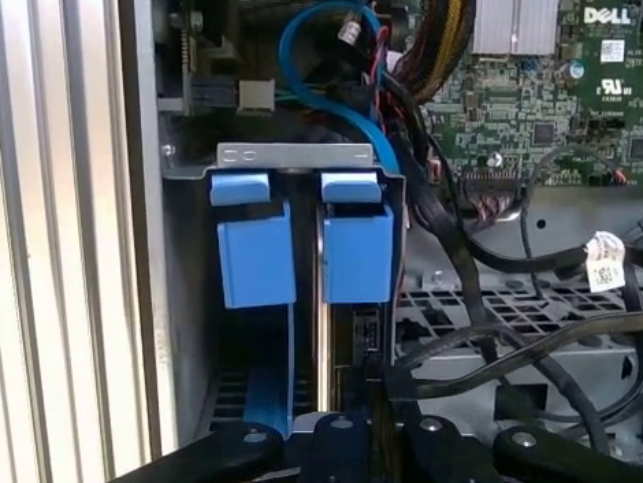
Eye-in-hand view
Query: How long is the white tag at (606, 249) in actual size? No need to be exact.
Result: 2cm.
Query: Depth estimate for the white tag at (606, 249), please. No need to be exact.
Result: 19cm.
